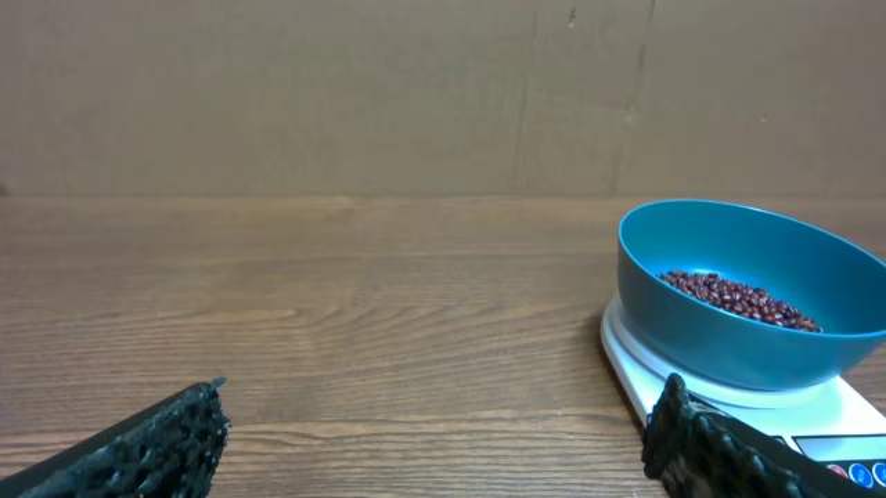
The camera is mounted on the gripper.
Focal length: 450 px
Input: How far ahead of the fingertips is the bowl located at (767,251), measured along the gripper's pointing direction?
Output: Still 24.4 cm.
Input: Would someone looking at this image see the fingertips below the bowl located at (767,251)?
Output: Yes.
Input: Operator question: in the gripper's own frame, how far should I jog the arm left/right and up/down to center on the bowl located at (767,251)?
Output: You'd move 25.4 cm to the right and 8.2 cm down.
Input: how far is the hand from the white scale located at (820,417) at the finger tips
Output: That's about 30.6 cm.
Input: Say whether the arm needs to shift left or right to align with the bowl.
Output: Going by the photo, right.
